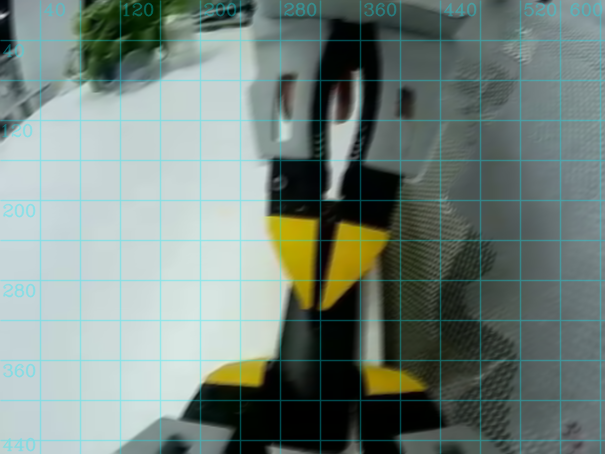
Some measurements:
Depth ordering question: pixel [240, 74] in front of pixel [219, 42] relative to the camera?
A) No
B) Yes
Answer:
B
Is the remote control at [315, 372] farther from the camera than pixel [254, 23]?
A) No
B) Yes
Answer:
B
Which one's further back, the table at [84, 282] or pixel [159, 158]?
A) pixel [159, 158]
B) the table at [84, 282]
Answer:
A
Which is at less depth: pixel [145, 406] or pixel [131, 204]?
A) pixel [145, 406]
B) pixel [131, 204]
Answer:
A
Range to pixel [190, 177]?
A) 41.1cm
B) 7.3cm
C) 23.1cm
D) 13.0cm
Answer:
C
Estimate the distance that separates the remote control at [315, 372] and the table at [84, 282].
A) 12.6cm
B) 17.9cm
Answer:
B
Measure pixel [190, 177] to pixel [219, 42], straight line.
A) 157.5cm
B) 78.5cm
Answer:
B
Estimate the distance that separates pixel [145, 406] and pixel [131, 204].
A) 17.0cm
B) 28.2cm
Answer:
A
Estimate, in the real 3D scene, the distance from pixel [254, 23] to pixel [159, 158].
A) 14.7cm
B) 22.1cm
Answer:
B
